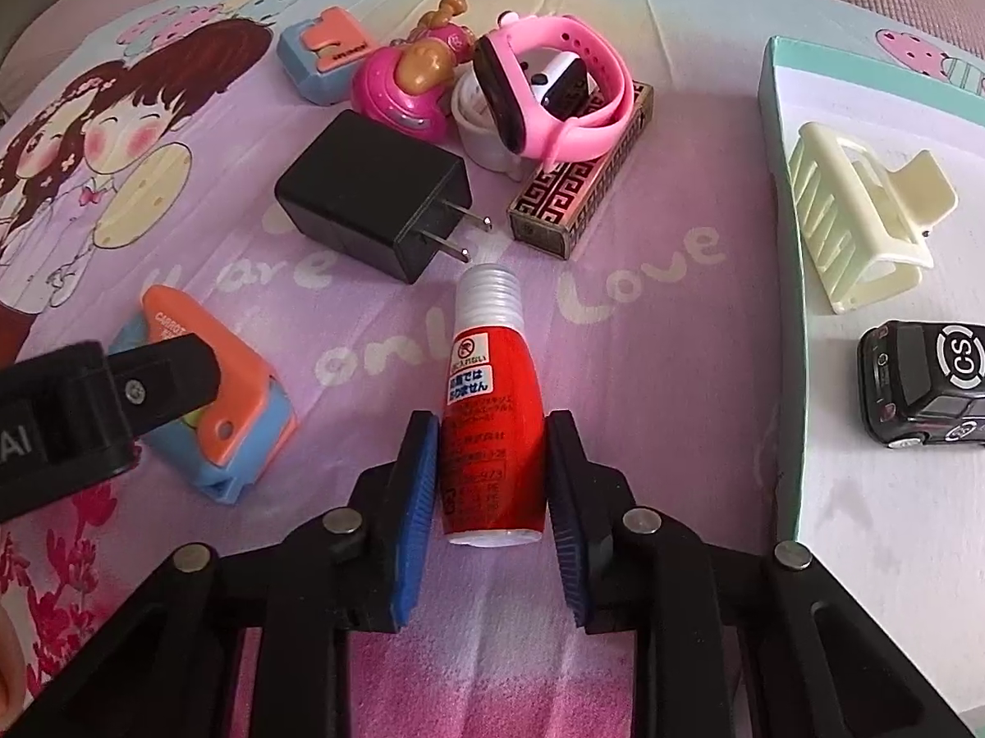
**How wide does the glue bottle measure? Round it. Reply in plain English.**
Close to 2 centimeters.

**Check which of the black charger and the glue bottle is farther from the camera. Reply in plain English.**
It would be the black charger.

